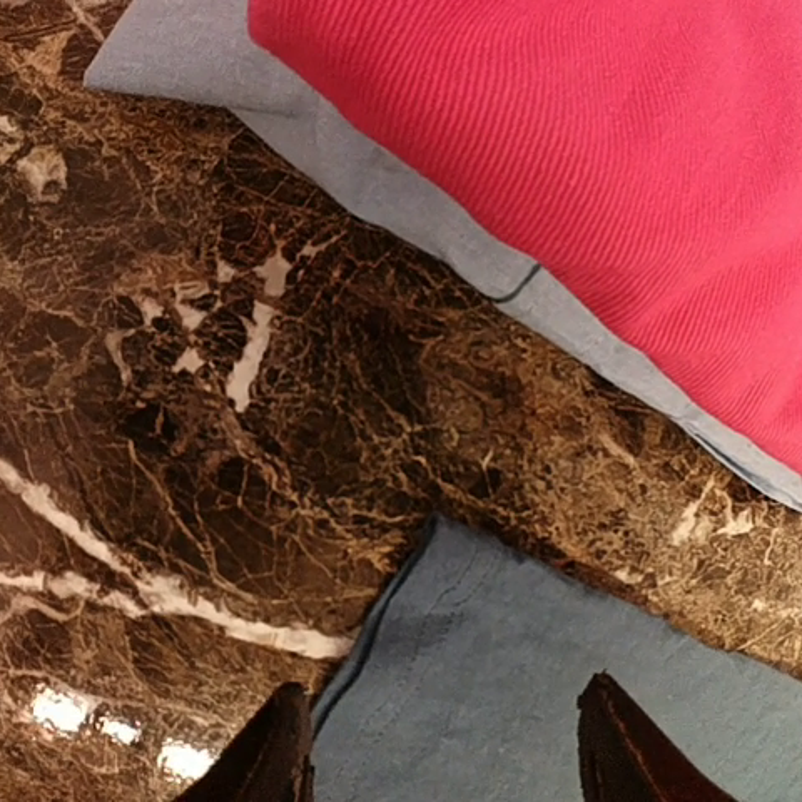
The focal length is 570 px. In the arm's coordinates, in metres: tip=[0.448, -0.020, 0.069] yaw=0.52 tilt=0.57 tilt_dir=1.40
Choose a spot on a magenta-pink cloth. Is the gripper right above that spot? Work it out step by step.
Magenta-pink cloth: pixel (724, 167)
Going straight down, the gripper lands at: (370, 615)
Error right in the image ~ 0.051 m
Error up in the image ~ 0.097 m
Image right, in the arm's axes = (cos(yaw), sin(yaw)) = (cos(0.52), sin(0.52)) = (0.868, 0.497)
Image up, in the arm's axes = (-sin(yaw), cos(yaw)) = (-0.497, 0.868)
Move = error right * image right + error up * image up = 0.051 * (0.868, 0.497) + 0.097 * (-0.497, 0.868) = (-0.004, 0.110) m
Target = tip + move = (0.448, -0.020) + (-0.004, 0.110) = (0.444, 0.090) m
Distance to move = sqrt((-0.004)**2 + 0.110**2) = 0.110 m
Lined up (within 0.02 m)? 0.110 >= 0.02, so no
